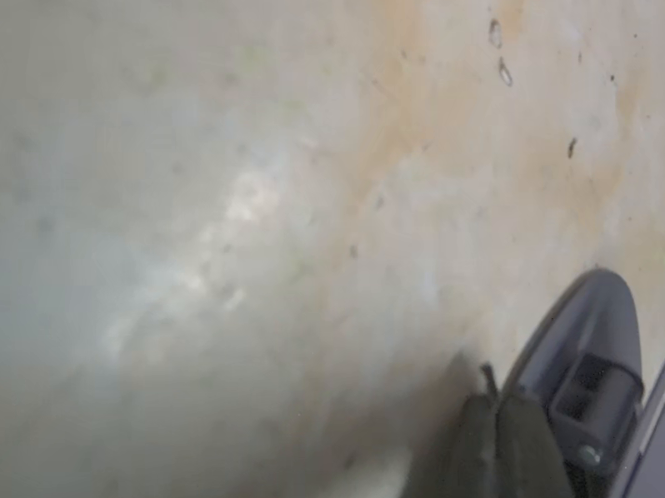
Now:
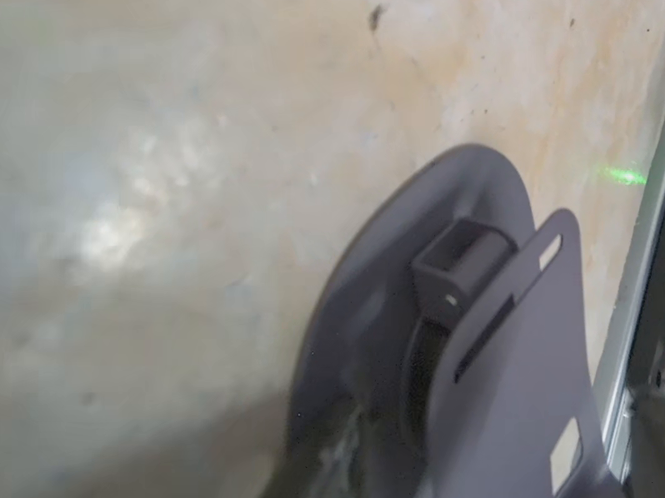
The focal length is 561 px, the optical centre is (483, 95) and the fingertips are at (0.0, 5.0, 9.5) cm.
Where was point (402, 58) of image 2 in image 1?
[584, 178]
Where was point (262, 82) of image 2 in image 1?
[510, 204]
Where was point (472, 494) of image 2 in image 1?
out of view
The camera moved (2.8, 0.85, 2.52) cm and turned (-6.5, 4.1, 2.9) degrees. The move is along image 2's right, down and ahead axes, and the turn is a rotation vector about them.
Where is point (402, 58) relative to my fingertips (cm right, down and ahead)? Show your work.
Match in image 1: (584, 178)
Lens distortion: small
With the camera's turn undone = (584, 178) rotated by (6.5, -4.1, -2.9) degrees = (545, 109)
Disparity in x = 545 - 402 = 143 px
Pixels from centre = 545 - 483 = 62 px
Depth = (focal length × move right - pixels from centre × move ahead) / disparity = (561 × 2.8 - 62 × 2.52) / 143 = (1570.8 - 156.24) / 143 = 1414.56 / 143 = 9.9 cm
Right of the camera = (x - centre x) × depth / focal length = (402 - 483) × 9.9 / 561 = -1.4 cm
Down from the camera = (y - centre y) × depth / focal length = (58 - 95) × 9.9 / 561 = -0.7 cm
Offset = (right, down, depth) - fingertips = (-1.4, -0.7, 9.9) - (0.0, 5.0, 9.5) = (-1.4, -5.7, 0.4) cm
Would closing now pinch that exact spot? no
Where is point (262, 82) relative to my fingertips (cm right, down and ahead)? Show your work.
Match in image 1: (510, 204)
Lens distortion: small
With the camera's turn undone = (510, 204) rotated by (6.5, -4.1, -2.9) degrees = (473, 139)
Disparity in x = 473 - 262 = 211 px
Pixels from centre = 473 - 483 = -10 px
Depth = (focal length × move right - pixels from centre × move ahead) / disparity = (561 × 2.8 - (-10) × 2.52) / 211 = (1570.8 - (-25.2)) / 211 = 1596 / 211 = 7.6 cm
Right of the camera = (x - centre x) × depth / focal length = (262 - 483) × 7.6 / 561 = -3.0 cm
Down from the camera = (y - centre y) × depth / focal length = (82 - 95) × 7.6 / 561 = -0.2 cm
Offset = (right, down, depth) - fingertips = (-3.0, -0.2, 7.6) - (0.0, 5.0, 9.5) = (-3.0, -5.2, -1.9) cm
Would closing now pinch that exact spot? no
